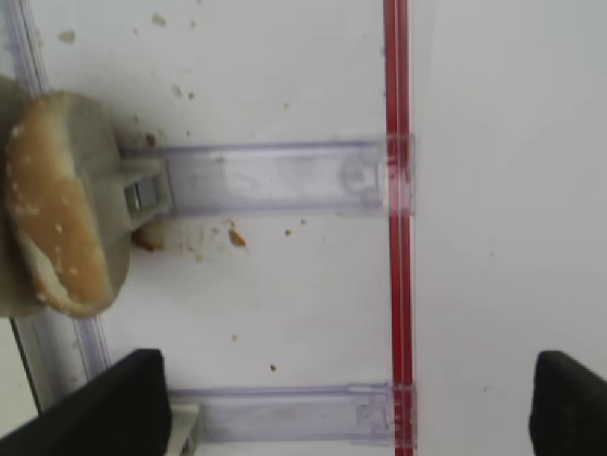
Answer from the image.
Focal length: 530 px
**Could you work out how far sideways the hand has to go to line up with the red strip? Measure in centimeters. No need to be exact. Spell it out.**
right: three centimetres

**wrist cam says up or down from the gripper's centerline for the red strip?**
down

